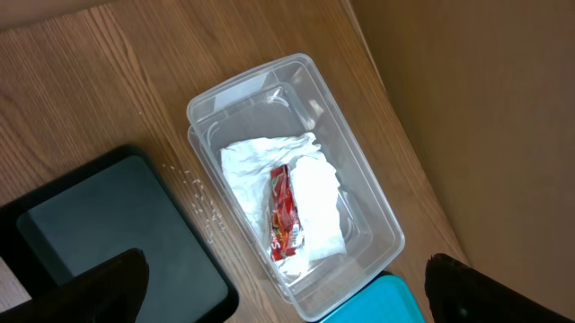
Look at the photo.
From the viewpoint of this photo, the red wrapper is 41.3 cm away.
